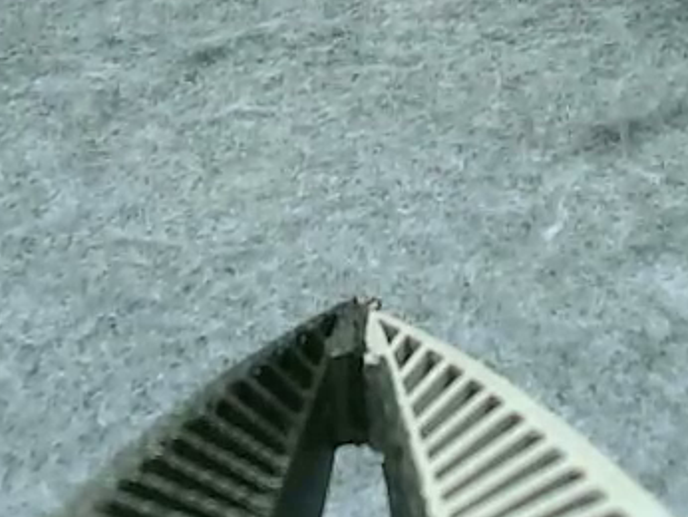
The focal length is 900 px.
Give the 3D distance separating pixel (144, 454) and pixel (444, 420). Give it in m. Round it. Straight line: 0.03m.
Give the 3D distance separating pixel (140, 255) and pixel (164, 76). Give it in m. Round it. Straight line: 0.04m.
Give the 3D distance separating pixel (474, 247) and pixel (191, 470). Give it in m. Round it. Straight line: 0.10m.
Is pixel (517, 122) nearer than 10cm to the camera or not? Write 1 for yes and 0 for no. 0
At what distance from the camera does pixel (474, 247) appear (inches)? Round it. Around 7in.
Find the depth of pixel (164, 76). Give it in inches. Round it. 8in, roughly.
